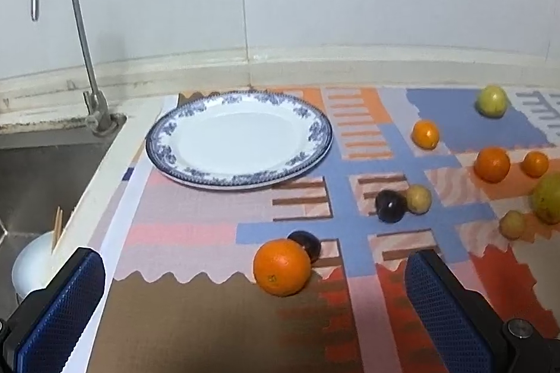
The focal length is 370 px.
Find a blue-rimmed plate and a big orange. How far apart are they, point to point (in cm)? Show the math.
Blue-rimmed plate: pixel (250, 139), depth ≈ 43.2 cm
Big orange: pixel (280, 265), depth ≈ 23.5 cm
Gap across the image ≈ 9.1 cm
Depth gap = 43.2 − 23.5 = 19.7 cm
Distance = √(gap across the image² + depth gap²) = √(9.1² + 19.7²) = 21.7 cm
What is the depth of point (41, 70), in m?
0.56
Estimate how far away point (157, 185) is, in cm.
37.2
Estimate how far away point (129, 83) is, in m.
0.56
